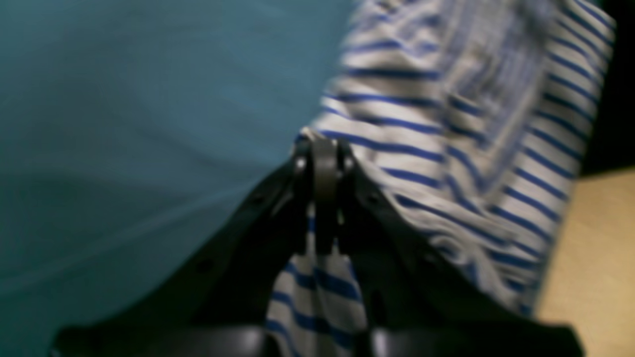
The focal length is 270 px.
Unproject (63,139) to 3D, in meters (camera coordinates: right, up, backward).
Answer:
(-0.191, 0.031, -0.195)

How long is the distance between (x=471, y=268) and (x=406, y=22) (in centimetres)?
16.2

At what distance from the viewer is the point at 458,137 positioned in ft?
0.590

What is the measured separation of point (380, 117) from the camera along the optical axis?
18.3cm

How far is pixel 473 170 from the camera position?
17.4 cm

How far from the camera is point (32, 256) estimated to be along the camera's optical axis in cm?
18.1

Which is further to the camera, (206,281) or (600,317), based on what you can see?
(600,317)

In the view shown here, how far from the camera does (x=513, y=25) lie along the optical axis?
0.190 metres

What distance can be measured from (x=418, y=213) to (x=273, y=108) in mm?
129

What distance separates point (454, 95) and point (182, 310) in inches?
7.42

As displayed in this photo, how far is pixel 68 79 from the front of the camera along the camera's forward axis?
203 millimetres

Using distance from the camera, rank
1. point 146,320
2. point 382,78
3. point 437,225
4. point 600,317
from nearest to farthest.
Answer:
point 146,320
point 437,225
point 382,78
point 600,317

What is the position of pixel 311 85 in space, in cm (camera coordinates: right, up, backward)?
(-0.8, 7.5, -21.1)

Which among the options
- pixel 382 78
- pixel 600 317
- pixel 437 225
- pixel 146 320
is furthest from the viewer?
pixel 600 317

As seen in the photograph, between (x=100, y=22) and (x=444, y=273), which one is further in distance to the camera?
(x=100, y=22)

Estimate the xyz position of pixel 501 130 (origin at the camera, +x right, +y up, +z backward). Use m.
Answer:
(0.120, 0.034, -0.180)

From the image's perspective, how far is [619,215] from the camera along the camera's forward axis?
1067mm

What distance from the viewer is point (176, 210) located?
7.46 inches

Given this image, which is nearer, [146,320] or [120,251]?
[146,320]

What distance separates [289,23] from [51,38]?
0.619ft

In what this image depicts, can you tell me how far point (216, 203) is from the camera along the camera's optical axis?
0.628 ft

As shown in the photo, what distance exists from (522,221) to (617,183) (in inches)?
56.36

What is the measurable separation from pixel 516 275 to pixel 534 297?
29 mm
